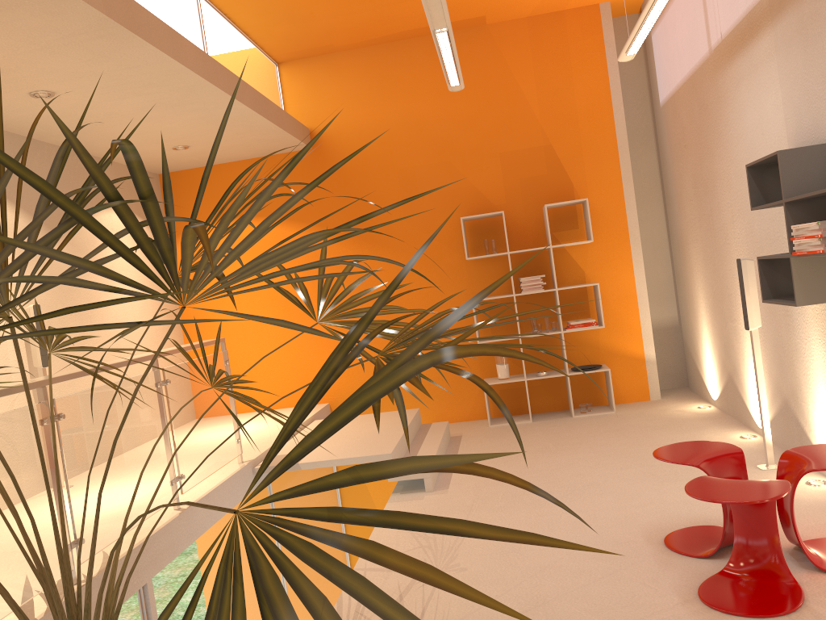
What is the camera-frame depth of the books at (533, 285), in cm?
681.1
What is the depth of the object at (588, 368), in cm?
678.4
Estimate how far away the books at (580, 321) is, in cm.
671.5
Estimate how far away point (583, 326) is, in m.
6.72
